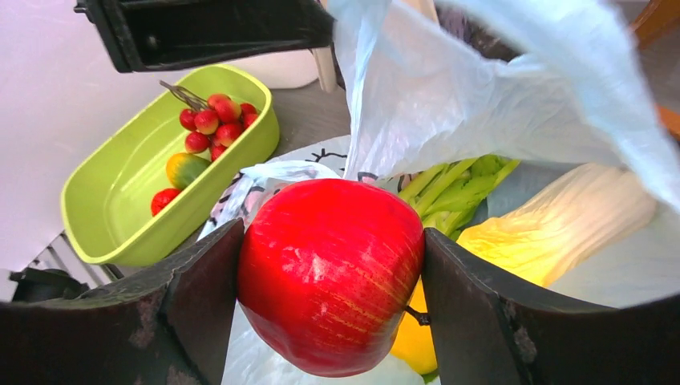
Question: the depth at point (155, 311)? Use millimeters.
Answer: 68 mm

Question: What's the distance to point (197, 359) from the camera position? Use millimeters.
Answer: 87 mm

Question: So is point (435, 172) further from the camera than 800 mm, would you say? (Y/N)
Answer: N

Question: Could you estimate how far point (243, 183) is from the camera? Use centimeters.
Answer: 24.7 cm

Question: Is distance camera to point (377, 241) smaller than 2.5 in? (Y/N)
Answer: N

